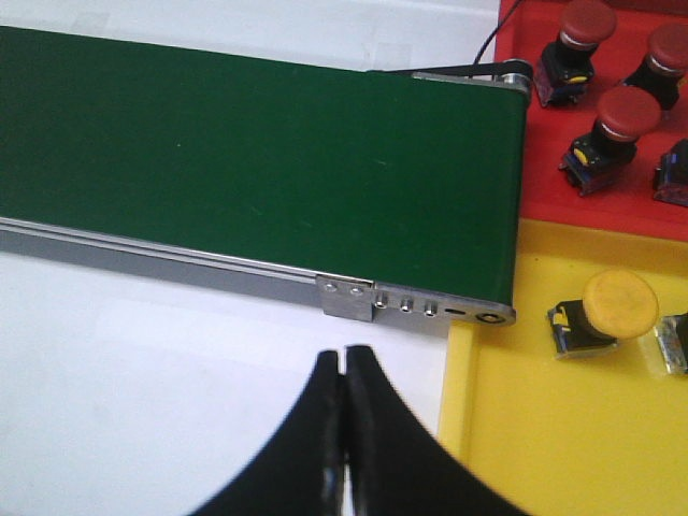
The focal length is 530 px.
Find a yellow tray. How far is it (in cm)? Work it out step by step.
Pixel: (584, 435)
Endpoints: (447, 367), (664, 367)
Apparent size = 664 - 447 = 217 px
Physical size ≈ 14.3 cm
Distance = focal length × physical size / apparent size = 530 × 14.3 / 217 = 34.9 cm
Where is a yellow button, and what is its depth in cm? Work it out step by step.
Pixel: (619, 303)
Endpoints: (620, 270), (620, 338)
Apparent size = 338 - 270 = 68 px
Physical size ≈ 3.7 cm
Distance = focal length × physical size / apparent size = 530 × 3.7 / 68 = 28.8 cm
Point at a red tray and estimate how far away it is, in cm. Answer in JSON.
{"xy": [627, 209], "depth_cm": 38.5}
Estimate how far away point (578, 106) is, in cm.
42.3
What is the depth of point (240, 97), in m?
0.356
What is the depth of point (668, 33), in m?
0.355
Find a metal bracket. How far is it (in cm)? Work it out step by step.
Pixel: (345, 296)
Endpoints: (320, 295), (371, 300)
Apparent size = √((371 - 320)² + (300 - 295)²) = 51 px
Physical size ≈ 3.3 cm
Distance = focal length × physical size / apparent size = 530 × 3.3 / 51 = 34.3 cm
